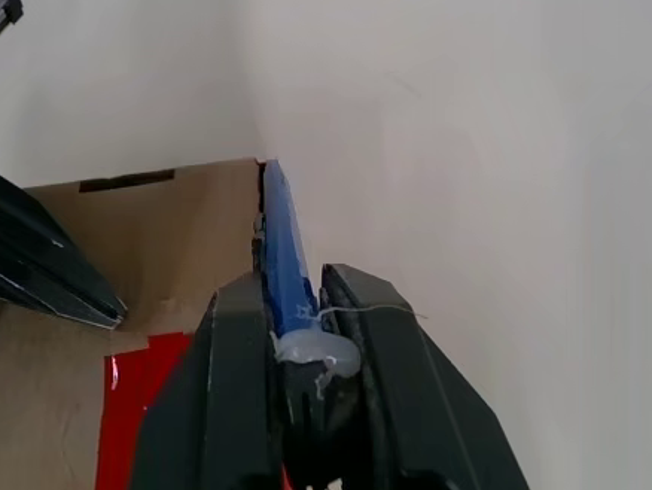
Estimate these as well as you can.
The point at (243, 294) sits 8.3 cm from the camera.
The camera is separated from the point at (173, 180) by 16.2 cm.
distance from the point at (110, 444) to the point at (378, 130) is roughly 16.8 cm
